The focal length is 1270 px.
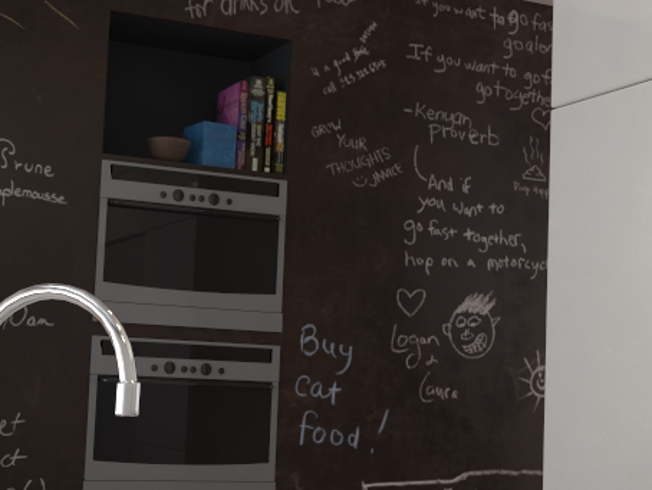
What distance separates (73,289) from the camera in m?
1.77

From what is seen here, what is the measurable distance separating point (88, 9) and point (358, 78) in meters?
0.88

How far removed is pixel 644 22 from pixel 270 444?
175 cm

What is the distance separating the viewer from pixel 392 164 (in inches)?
160

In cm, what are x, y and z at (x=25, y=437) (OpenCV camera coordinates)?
(-83, 53, 347)

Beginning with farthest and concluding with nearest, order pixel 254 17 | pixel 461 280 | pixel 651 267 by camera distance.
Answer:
pixel 461 280 > pixel 254 17 > pixel 651 267

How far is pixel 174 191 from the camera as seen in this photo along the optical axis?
3.71 meters

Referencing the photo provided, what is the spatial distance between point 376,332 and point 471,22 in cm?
109

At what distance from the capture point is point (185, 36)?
3.94 m

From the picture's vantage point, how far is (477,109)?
13.8 feet

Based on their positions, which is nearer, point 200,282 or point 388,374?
point 200,282

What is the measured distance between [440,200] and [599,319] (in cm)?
148

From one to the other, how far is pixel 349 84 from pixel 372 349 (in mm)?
837

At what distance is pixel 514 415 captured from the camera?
418 centimetres

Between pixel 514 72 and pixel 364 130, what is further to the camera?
pixel 514 72

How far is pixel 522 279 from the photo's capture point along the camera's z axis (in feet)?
13.9

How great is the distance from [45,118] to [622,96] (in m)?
1.67

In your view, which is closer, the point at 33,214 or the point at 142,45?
the point at 33,214

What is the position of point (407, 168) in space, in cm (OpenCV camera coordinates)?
(26, -24, 408)

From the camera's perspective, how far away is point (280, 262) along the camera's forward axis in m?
3.85

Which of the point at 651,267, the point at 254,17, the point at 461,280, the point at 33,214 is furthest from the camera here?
the point at 461,280

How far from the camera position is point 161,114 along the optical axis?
407 cm

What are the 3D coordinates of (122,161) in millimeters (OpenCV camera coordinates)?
(-586, -240, 3665)
